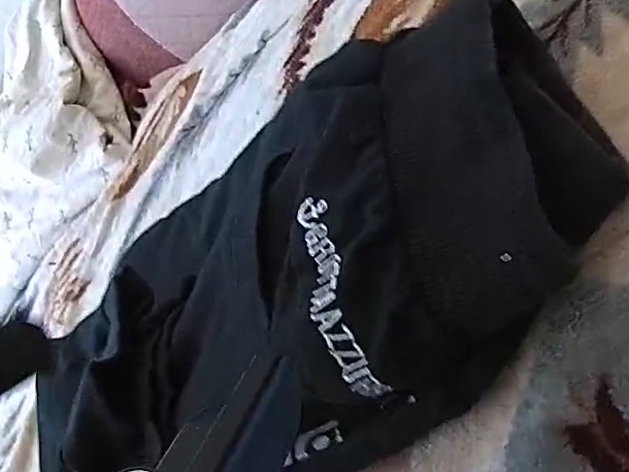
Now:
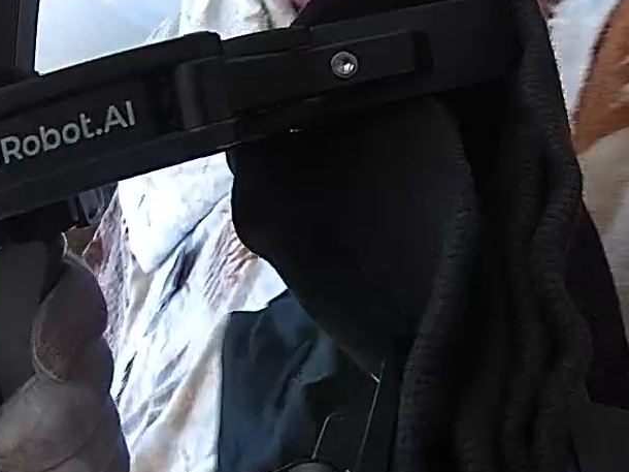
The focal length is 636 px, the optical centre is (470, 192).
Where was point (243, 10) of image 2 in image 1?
[58, 66]
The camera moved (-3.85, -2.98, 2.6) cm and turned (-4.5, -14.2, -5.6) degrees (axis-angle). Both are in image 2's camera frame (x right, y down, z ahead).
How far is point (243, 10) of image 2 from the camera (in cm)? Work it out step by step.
Same point in image 1: (58, 66)
Lens distortion: too large to triangulate
Depth ≈ 66.4 cm
